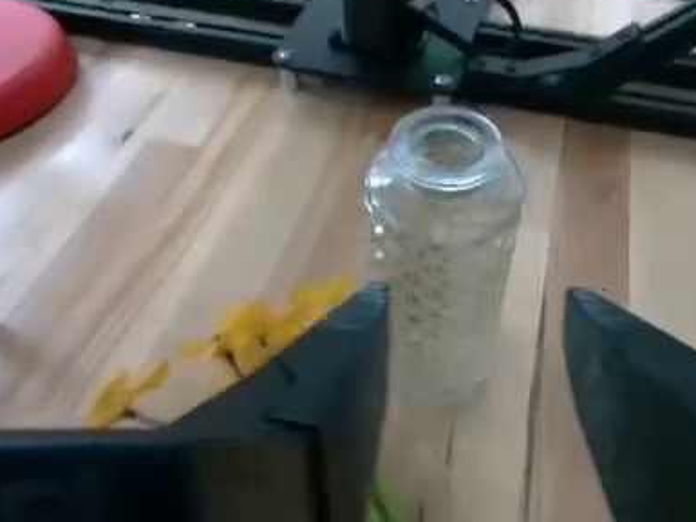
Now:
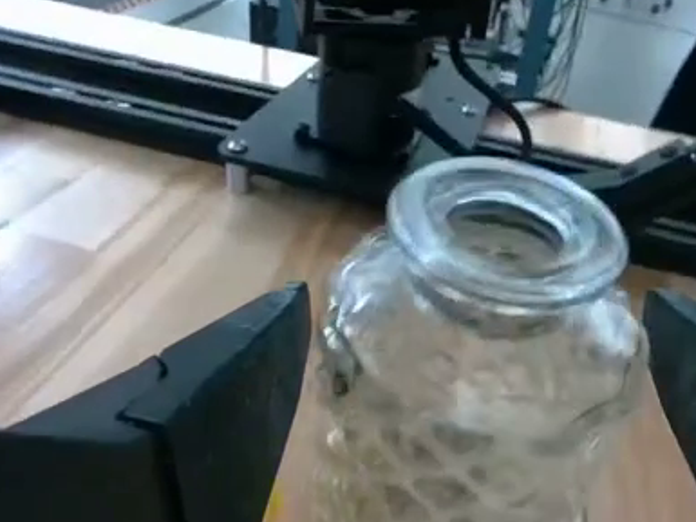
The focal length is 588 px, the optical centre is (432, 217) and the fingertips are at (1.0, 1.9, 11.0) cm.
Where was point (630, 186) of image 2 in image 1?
[592, 65]
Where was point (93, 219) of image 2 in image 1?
[190, 123]
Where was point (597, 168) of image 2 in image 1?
[578, 45]
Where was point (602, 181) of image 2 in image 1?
[572, 61]
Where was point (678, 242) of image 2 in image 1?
[635, 105]
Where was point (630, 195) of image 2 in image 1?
[594, 71]
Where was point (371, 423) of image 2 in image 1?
[396, 246]
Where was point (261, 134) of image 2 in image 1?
[303, 43]
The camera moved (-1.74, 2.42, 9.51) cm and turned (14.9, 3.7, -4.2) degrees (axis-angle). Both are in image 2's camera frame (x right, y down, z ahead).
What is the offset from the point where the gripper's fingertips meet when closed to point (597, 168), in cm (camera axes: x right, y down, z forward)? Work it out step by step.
Same point in image 1: (578, 45)
Lens distortion: small
With the camera's turn undone = (578, 45) rotated by (-14.9, -3.7, 4.2) degrees = (540, 213)
Disparity in x = 540 − 597 = -57 px
Pixels from centre = 540 − 432 = 108 px
Depth = (focal length × move right − pixels from centre × move ahead) / disparity = (588 × (-1.74) − 108 × 9.51) / (-57) = (-1023.12 − 1027.08) / (-57) = -2050.2 / (-57) = 36.0 cm
Right of the camera = (x − centre x) × depth / focal length = (597 − 432) × 36.0 / 588 = 10.1 cm
Down from the camera = (y − centre y) × depth / focal length = (168 − 217) × 36.0 / 588 = -3.0 cm
Offset = (right, down, depth) − fingertips = (10.1, -3.0, 36.0) − (1.0, 1.9, 11.0) = (9.1, -4.9, 25.0) cm
Between the fingers? no
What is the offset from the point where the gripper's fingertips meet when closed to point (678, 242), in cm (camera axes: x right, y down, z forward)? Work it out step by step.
Same point in image 1: (635, 105)
Lens distortion: small
With the camera's turn undone = (635, 105) rotated by (-14.9, -3.7, 4.2) degrees = (593, 273)
Disparity in x = 593 − 678 = -85 px
Pixels from centre = 593 − 432 = 161 px
Depth = (focal length × move right − pixels from centre × move ahead) / disparity = (588 × (-1.74) − 161 × 9.51) / (-85) = (-1023.12 − 1531.11) / (-85) = -2554.23 / (-85) = 30.0 cm
Right of the camera = (x − centre x) × depth / focal length = (678 − 432) × 30.0 / 588 = 12.6 cm
Down from the camera = (y − centre y) × depth / focal length = (242 − 217) × 30.0 / 588 = 1.3 cm
Offset = (right, down, depth) − fingertips = (12.6, 1.3, 30.0) − (1.0, 1.9, 11.0) = (11.6, -0.6, 19.0) cm
Between the fingers? no
